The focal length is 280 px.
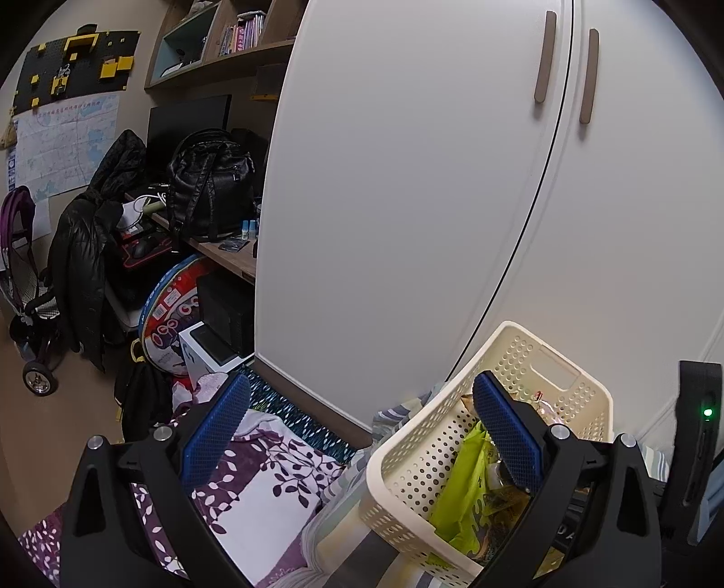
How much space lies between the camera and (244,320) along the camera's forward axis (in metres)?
0.676

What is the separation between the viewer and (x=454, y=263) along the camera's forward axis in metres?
0.375

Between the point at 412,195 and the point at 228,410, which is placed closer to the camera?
the point at 228,410

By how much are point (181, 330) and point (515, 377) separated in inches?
36.56

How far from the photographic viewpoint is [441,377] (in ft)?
1.493

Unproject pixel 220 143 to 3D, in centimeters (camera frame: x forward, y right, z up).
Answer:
(66.0, -40.8, 45.6)

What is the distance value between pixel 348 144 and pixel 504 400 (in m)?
0.408

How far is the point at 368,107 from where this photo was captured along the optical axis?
34.2 cm

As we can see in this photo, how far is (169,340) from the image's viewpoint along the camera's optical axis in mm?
768

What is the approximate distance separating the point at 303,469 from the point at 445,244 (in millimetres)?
561

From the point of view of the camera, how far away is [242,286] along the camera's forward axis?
0.721 metres

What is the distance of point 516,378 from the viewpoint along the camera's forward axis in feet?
1.075

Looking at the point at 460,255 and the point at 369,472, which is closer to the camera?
the point at 369,472

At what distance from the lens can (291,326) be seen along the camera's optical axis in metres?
0.600

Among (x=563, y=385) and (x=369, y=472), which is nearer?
(x=369, y=472)

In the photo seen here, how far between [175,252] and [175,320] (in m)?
0.226

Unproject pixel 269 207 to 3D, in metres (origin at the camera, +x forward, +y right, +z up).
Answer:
(0.508, -0.176, 0.176)

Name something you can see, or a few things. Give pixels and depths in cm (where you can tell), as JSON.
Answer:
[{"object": "purple leaf blanket", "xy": [272, 480], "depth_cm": 51.9}, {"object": "cream basket", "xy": [457, 398]}, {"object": "white wardrobe", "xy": [407, 181], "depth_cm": 36.3}, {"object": "green bag", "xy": [462, 489]}]
